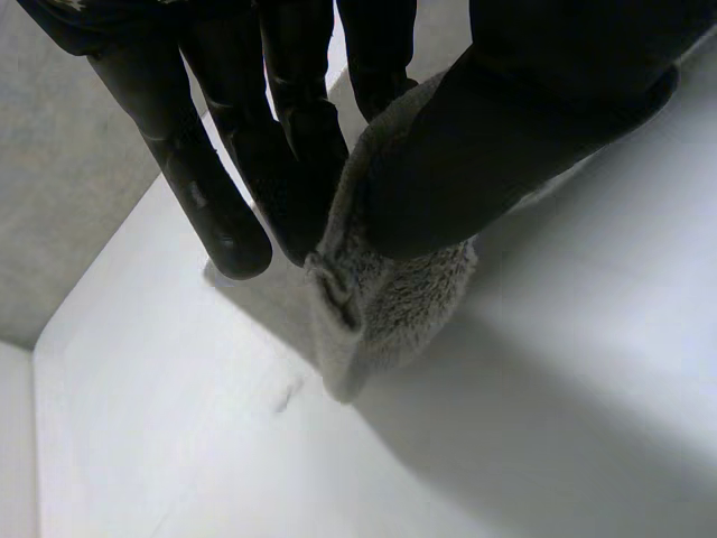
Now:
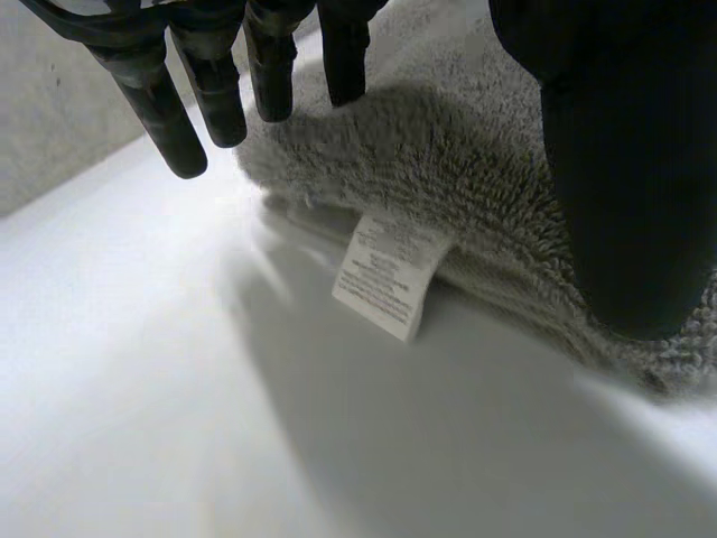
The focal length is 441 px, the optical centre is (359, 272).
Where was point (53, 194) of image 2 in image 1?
[133, 217]
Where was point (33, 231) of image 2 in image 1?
[139, 245]
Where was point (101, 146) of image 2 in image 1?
[151, 168]
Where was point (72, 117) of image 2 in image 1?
[124, 151]
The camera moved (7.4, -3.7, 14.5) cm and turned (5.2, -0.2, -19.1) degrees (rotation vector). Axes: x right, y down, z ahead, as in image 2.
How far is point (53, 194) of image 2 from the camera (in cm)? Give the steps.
In image 1: (133, 217)
Lens distortion: small
With the camera's turn undone = (133, 217) rotated by (-5.2, 0.2, 19.1) degrees = (162, 187)
Shift in x = 162 - 53 = 109 px
Pixels from centre = 162 - 359 = -197 px
Depth = (focal length · move right - pixels from centre · move ahead) / shift = (441 · 7.4 - (-197) · 14.5) / 109 = (3263.4 - (-2856.5)) / 109 = 6119.9 / 109 = 56.1 cm
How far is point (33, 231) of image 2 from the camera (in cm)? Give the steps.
In image 1: (139, 245)
Lens distortion: small
With the camera's turn undone = (139, 245) rotated by (-5.2, 0.2, 19.1) degrees = (157, 215)
Shift in x = 157 - 33 = 124 px
Pixels from centre = 157 - 359 = -202 px
Depth = (focal length · move right - pixels from centre · move ahead) / shift = (441 · 7.4 - (-202) · 14.5) / 124 = (3263.4 - (-2929)) / 124 = 6192.4 / 124 = 49.9 cm
